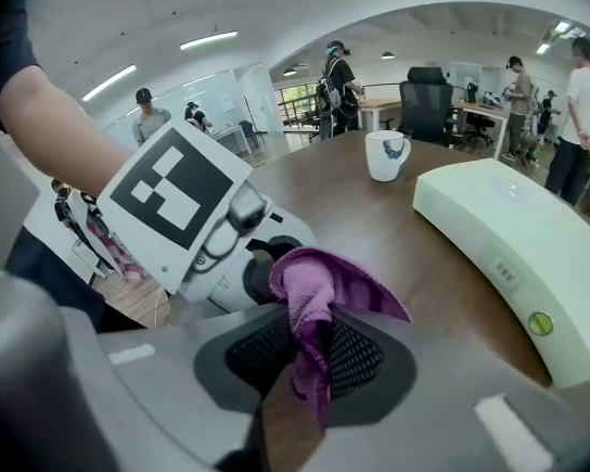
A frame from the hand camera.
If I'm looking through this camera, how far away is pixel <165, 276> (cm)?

7.9

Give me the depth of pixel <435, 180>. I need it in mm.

174

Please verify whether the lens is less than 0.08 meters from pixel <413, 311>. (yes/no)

No

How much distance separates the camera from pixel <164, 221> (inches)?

3.0

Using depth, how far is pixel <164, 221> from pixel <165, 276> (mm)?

30

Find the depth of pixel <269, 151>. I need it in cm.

376.3

